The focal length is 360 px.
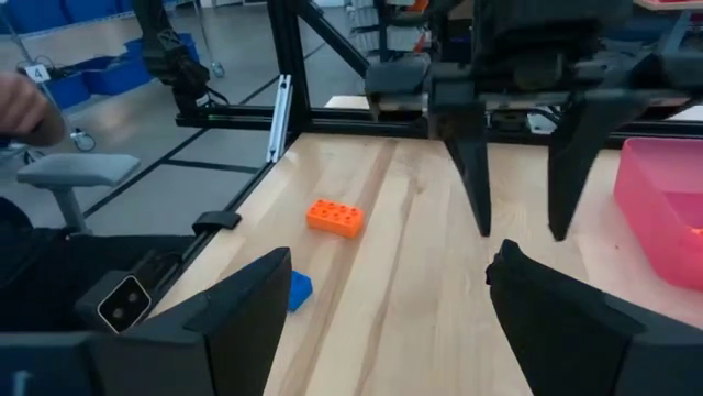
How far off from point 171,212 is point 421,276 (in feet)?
6.210

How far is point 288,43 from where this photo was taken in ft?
1.837

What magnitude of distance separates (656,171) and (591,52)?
0.341m

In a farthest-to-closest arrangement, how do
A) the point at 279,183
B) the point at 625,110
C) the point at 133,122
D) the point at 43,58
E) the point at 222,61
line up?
the point at 222,61
the point at 133,122
the point at 43,58
the point at 279,183
the point at 625,110

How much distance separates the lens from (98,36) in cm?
320.2

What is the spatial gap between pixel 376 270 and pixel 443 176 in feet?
0.633

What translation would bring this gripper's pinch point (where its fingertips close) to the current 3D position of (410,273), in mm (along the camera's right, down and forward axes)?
(47, 55, 251)

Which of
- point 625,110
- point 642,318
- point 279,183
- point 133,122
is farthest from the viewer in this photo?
point 133,122

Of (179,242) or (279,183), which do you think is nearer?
(179,242)

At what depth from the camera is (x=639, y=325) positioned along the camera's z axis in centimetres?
6.0

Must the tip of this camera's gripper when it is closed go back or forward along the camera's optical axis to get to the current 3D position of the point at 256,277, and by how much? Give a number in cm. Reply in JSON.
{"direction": "back", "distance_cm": 2.7}

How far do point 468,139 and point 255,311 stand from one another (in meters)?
0.157

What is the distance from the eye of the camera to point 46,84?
251.8 centimetres

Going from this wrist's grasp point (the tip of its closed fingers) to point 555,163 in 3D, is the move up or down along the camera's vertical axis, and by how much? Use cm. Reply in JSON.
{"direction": "up", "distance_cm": 3.8}

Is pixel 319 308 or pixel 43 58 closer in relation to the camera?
pixel 319 308

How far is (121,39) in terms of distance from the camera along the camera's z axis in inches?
134.82

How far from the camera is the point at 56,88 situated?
2.606 metres

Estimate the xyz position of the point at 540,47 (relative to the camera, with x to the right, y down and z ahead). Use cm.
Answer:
(9.7, -7.9, 18.3)

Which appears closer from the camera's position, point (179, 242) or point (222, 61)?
point (179, 242)

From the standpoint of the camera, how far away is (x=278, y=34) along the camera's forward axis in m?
0.551

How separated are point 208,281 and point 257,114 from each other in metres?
0.409

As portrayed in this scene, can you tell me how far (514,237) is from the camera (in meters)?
0.388

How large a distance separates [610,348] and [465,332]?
0.859ft

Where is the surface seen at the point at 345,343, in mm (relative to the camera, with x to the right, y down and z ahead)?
(-7, 122, 303)

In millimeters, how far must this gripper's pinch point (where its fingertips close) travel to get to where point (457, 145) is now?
112

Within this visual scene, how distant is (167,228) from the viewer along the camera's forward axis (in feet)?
5.968

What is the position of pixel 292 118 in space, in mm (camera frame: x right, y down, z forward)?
(-108, -144, 629)
